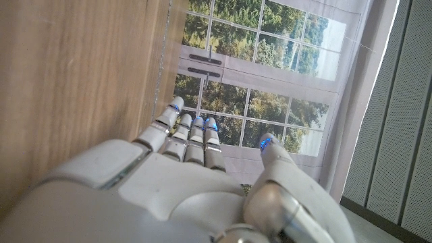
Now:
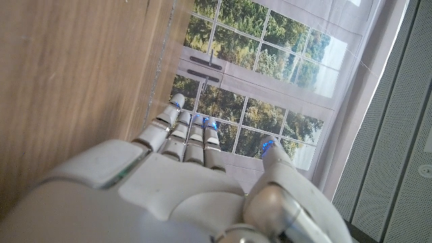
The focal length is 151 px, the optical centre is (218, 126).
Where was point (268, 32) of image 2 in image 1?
[264, 21]
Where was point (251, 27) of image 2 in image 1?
[247, 18]
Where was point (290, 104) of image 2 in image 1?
[293, 92]
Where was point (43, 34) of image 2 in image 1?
[61, 19]
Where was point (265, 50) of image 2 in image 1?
[263, 40]
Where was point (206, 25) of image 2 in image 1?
[203, 22]
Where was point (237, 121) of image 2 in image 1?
[242, 114]
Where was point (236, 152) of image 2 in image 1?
[243, 144]
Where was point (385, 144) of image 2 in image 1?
[395, 124]
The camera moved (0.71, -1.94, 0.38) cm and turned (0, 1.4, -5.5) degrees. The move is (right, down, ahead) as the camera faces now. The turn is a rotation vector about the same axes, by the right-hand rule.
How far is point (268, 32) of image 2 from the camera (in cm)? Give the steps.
Match in image 1: (264, 21)
Lens distortion: small, but non-square pixels can throw off triangulation
Estimated depth: about 61.1 cm
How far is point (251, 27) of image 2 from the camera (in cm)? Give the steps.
Match in image 1: (247, 18)
Lens distortion: small, but non-square pixels can throw off triangulation
Estimated depth: about 59.8 cm
